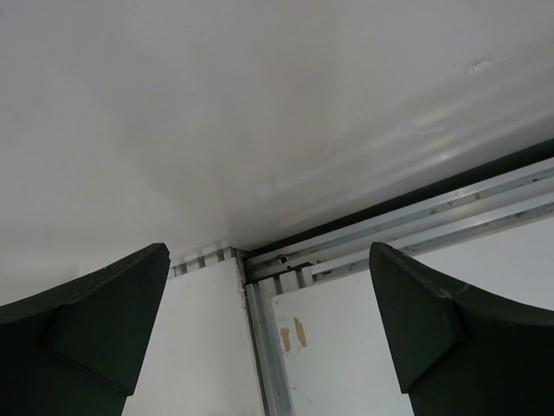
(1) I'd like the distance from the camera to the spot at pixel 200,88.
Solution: roughly 175 mm
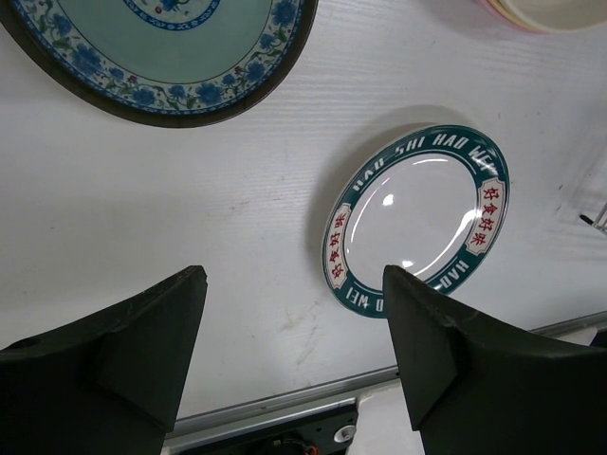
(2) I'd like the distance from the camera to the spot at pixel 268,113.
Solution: roughly 234 mm
